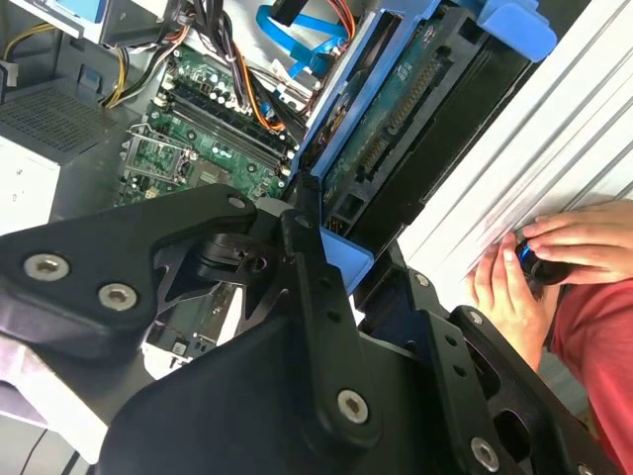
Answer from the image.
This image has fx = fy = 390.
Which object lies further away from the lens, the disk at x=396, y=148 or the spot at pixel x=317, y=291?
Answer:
The disk at x=396, y=148
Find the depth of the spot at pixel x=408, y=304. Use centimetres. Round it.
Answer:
About 11 cm
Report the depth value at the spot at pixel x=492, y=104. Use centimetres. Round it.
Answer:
About 10 cm
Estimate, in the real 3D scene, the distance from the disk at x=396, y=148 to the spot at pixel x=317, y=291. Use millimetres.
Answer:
About 55 mm
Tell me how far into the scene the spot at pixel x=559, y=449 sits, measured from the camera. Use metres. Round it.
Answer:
About 0.08 m
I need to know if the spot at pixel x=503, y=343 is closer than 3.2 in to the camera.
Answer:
No
